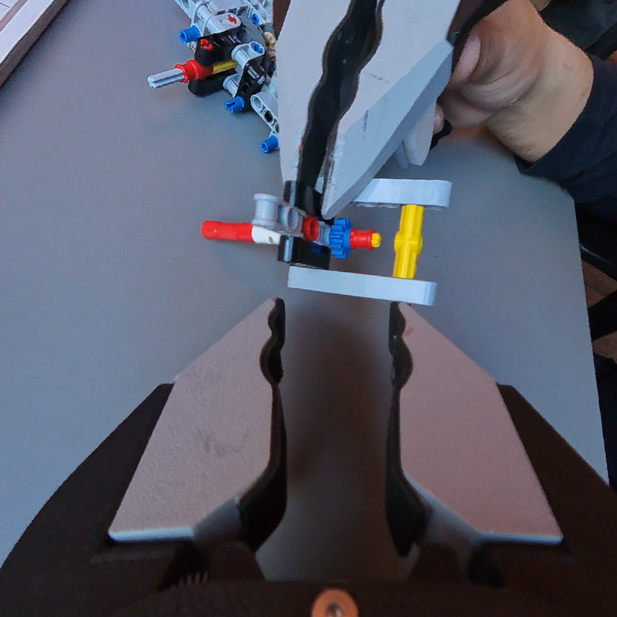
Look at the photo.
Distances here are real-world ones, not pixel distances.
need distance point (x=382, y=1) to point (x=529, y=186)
~23 centimeters.

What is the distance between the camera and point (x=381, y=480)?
~16 centimeters.

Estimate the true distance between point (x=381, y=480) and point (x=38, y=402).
~12 centimeters.

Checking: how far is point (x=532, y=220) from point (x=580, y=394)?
~13 centimeters.

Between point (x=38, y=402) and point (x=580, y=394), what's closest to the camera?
Point (x=38, y=402).

